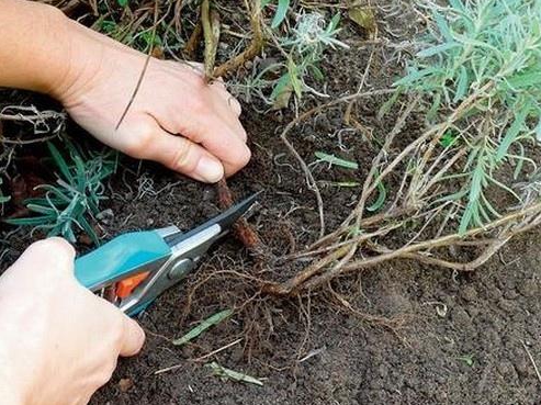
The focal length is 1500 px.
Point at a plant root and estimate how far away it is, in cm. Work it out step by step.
Pixel: (240, 223)
Edge pixels: (218, 182), (259, 256)
Size in the image = √((259 − 218)² + (256 − 182)²) = 85 px
True size ≈ 4.8 cm
Distance = focal length × true size / size in the image = 1500 × 4.8 / 85 = 84.7 cm
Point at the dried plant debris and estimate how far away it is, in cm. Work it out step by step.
Pixel: (234, 374)
Edge pixels: (209, 367), (263, 384)
Size in the image = √((263 − 209)² + (384 − 367)²) = 57 px
True size ≈ 3.2 cm
Distance = focal length × true size / size in the image = 1500 × 3.2 / 57 = 84.2 cm
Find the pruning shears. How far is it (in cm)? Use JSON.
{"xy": [109, 276], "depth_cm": 78.1}
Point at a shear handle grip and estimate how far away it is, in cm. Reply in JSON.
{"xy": [85, 272], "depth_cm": 77.8}
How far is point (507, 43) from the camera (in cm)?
74.4
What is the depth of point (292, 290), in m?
0.830
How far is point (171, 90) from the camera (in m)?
0.867
